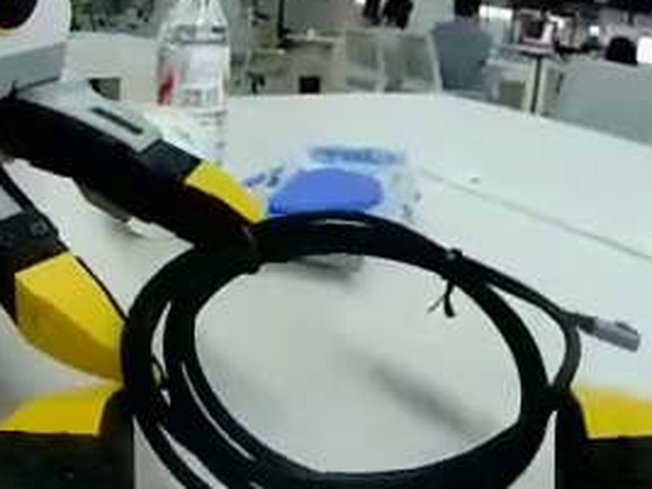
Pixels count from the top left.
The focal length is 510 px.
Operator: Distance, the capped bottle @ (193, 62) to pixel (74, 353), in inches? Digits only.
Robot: 11.4
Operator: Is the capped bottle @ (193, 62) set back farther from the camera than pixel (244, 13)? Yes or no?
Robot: No.
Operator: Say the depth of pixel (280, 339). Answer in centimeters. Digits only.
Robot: 24.5
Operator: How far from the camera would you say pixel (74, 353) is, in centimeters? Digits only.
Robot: 13.2
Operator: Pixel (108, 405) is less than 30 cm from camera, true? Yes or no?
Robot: Yes.
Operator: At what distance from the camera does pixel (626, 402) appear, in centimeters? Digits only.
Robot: 9.7
